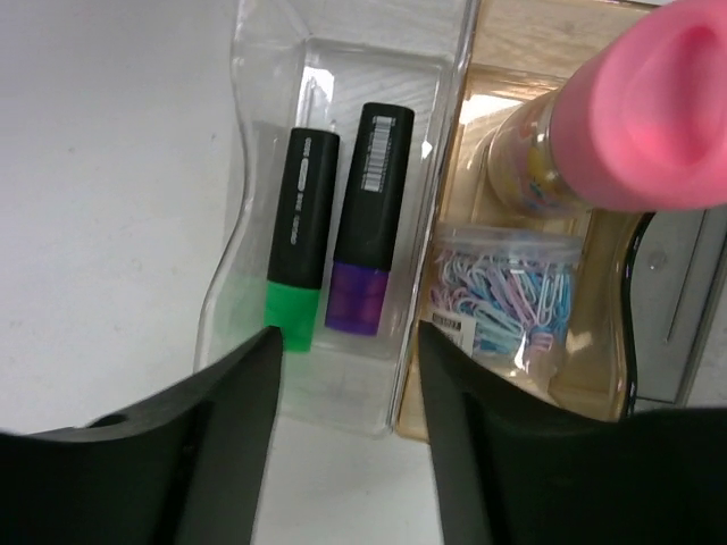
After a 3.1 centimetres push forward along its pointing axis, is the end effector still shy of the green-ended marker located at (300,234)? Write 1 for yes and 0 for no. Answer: 1
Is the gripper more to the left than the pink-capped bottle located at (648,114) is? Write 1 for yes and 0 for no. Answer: 1
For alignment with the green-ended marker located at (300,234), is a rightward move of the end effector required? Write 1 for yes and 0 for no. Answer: 0
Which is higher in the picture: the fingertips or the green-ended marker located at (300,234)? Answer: the green-ended marker located at (300,234)
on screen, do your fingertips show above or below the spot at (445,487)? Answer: above
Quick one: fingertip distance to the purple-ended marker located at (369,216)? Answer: 6.5 centimetres
